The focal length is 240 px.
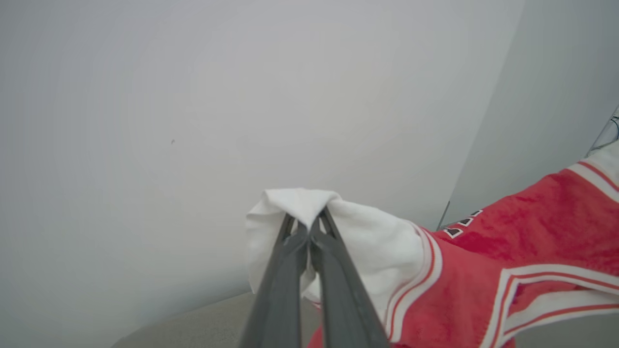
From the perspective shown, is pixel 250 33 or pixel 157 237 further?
pixel 157 237

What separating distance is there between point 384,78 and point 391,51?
5.1 centimetres

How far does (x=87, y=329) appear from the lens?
1.745 feet

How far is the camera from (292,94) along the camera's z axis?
43.4cm

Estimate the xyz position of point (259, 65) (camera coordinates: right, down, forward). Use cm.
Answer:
(-7.9, -16.7, 39.1)

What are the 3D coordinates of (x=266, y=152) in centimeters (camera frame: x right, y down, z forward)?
(-8.2, -2.8, 46.9)

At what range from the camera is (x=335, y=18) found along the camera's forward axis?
40.0 centimetres

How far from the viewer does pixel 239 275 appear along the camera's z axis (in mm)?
616

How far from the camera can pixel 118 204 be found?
0.414 metres

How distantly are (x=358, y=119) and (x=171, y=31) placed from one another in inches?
14.38

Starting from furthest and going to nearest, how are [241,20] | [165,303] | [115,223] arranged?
[165,303] > [115,223] > [241,20]

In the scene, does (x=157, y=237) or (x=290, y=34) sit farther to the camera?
(x=157, y=237)

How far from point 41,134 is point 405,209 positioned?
32.86 inches

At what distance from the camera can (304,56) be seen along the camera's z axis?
1.348 ft

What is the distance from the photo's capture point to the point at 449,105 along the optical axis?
1.948ft

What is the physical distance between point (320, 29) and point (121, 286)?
2.189ft

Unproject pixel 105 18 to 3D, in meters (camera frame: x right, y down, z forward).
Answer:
(-0.263, -0.192, 0.295)

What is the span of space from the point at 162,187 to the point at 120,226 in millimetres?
116

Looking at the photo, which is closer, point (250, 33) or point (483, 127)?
point (250, 33)

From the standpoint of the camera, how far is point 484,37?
0.538 metres

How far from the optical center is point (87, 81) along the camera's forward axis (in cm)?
31.6

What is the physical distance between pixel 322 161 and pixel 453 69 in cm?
37.4

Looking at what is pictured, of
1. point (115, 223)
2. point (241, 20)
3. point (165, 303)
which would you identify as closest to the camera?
point (241, 20)
